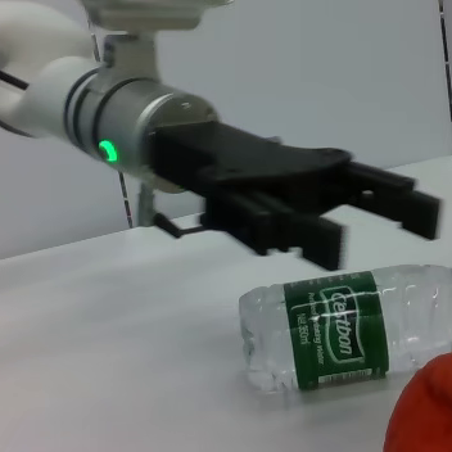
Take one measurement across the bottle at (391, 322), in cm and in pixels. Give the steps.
Real span ≈ 5.9 cm
Edge pixels: (383, 269), (400, 371)
Span in pixels = √((400 - 383)² + (371 - 269)²) = 103 px
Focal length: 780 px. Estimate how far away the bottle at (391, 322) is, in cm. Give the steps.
Distance = focal length × real span / span in pixels = 780 × 5.9 / 103 = 44.7 cm
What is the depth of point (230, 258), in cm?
71.1
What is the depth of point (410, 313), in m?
0.450
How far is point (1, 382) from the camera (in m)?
0.532
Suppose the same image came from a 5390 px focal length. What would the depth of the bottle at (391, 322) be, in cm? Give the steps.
Distance = focal length × real span / span in pixels = 5390 × 5.9 / 103 = 308.7 cm
